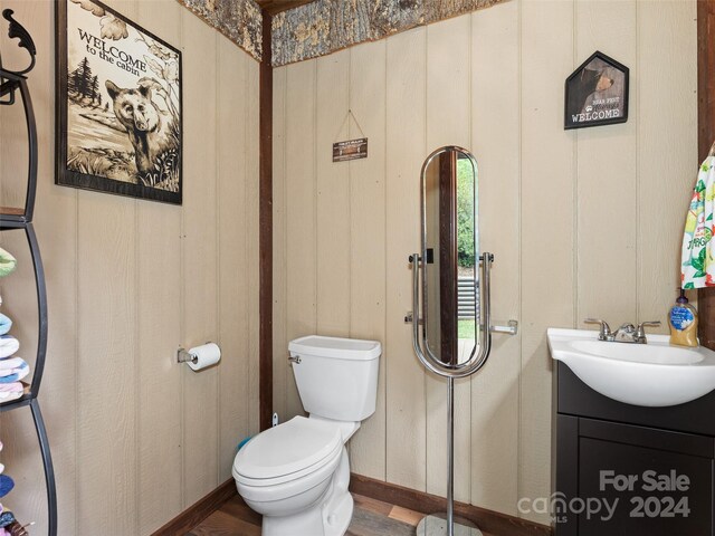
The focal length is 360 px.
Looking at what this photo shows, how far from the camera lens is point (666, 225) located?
133 cm

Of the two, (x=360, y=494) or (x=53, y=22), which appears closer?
(x=53, y=22)

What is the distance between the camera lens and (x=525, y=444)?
4.98 ft

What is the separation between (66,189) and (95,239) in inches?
7.1

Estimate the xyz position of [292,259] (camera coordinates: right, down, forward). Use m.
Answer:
(-0.36, -0.05, 2.02)

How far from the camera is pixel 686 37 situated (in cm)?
130

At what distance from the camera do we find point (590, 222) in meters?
1.43

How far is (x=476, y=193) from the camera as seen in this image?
158cm

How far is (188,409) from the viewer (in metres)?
1.60

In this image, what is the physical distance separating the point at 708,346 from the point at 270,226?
1.94 meters

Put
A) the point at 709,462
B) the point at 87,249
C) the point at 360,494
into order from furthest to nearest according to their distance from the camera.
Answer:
the point at 360,494 → the point at 87,249 → the point at 709,462

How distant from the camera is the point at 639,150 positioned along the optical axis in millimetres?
1361

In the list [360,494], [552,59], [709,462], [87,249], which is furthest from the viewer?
[360,494]

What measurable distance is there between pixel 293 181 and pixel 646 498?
6.27ft

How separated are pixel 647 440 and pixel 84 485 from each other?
70.2 inches

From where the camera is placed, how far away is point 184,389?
5.20 feet

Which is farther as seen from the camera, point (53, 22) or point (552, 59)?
point (552, 59)

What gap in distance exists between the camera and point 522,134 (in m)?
1.52

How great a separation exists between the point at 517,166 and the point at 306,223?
1.06m

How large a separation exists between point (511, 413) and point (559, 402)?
44 centimetres

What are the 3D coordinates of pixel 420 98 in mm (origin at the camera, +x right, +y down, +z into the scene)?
(294, -788, 1698)

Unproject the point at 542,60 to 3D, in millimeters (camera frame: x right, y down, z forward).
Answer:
(752, -842, 1483)

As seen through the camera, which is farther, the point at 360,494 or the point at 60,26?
the point at 360,494
